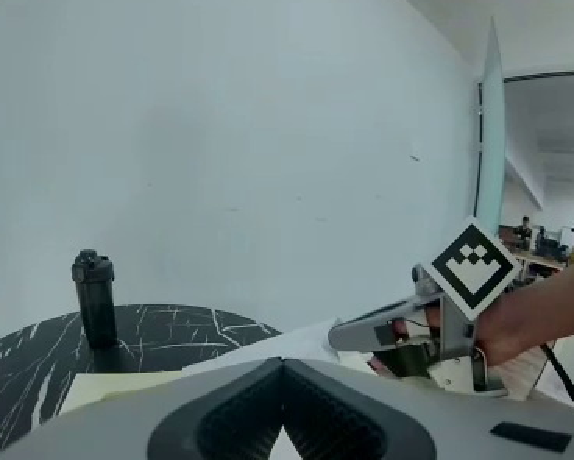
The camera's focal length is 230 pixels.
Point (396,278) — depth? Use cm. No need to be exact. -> 140 cm
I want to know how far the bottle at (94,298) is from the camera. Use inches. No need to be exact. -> 16 in
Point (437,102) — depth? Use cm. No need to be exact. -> 142 cm
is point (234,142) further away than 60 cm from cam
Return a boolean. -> true
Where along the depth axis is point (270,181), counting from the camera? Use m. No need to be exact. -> 0.93 m
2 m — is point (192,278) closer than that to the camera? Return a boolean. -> true
